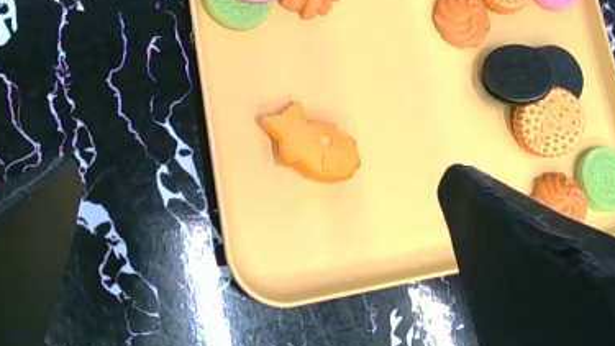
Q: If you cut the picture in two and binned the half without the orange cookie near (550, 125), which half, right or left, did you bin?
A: left
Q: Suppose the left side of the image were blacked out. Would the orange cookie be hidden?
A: no
